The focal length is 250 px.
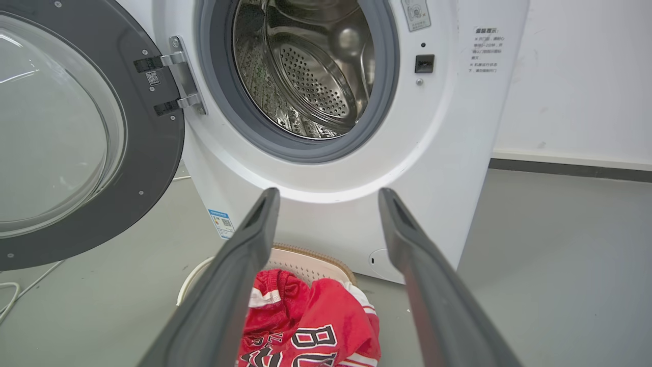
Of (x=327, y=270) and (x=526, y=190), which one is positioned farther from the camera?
(x=526, y=190)

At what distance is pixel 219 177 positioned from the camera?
0.572 m

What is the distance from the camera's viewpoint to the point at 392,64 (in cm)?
33.2

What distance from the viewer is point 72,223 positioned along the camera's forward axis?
1.319ft

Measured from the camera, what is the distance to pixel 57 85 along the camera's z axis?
327 mm

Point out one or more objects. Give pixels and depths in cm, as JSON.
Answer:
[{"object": "washing machine door", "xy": [153, 168], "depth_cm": 46.0}, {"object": "basket", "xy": [310, 255], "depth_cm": 51.3}]

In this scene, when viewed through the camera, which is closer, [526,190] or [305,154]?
[305,154]

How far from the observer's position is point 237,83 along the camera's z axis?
501 millimetres

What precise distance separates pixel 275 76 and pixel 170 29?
376mm

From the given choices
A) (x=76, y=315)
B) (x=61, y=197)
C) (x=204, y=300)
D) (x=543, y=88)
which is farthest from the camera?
(x=543, y=88)

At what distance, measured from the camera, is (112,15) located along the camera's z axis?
351 mm

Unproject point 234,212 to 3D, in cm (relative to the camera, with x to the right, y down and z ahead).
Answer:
(-22.5, 8.0, 63.2)

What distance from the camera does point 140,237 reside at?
33.09 inches

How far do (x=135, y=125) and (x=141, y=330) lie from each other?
1.579 feet

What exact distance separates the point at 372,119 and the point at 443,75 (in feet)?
0.366

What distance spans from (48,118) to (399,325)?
698 millimetres

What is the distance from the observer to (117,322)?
58.9 cm

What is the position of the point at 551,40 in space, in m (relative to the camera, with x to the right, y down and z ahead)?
(0.653, -0.401, 0.678)
